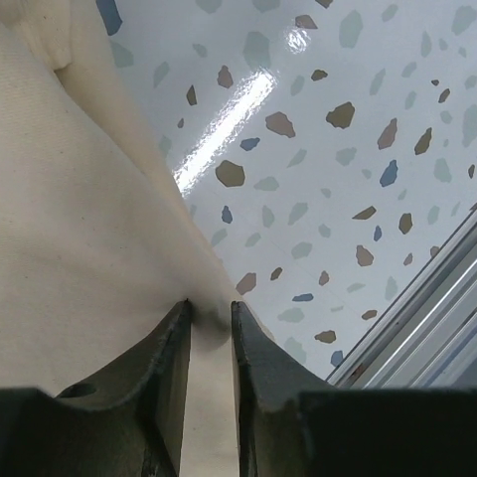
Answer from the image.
* **the cloth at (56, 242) distance from lens:** 136 millimetres
* **the cloth left/right from fingers:** 55 millimetres left
